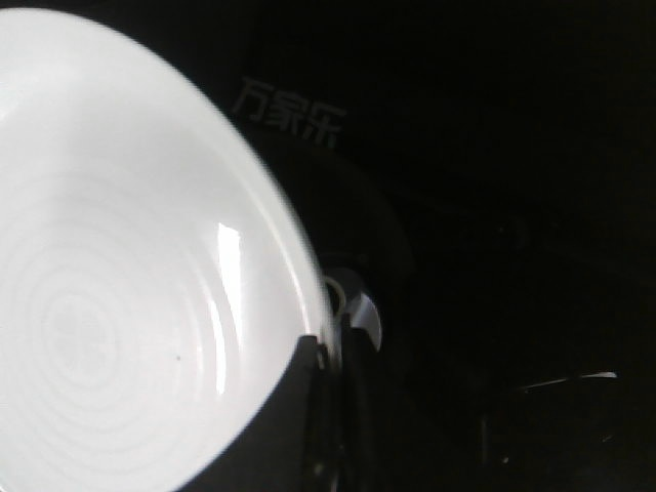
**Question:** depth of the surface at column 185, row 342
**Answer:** around 135 mm

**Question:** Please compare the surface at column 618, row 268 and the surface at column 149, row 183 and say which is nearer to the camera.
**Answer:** the surface at column 149, row 183

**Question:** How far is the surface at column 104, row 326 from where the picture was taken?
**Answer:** around 141 mm

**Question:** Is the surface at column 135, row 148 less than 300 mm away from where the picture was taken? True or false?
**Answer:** true

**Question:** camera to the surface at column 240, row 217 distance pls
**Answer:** around 127 mm

